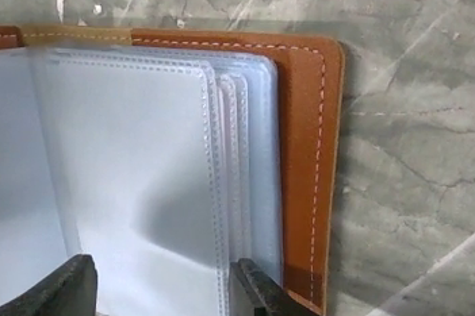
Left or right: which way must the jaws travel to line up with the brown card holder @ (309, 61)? The answer is right.
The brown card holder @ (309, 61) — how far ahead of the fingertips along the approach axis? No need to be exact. About 2 centimetres, forward only.
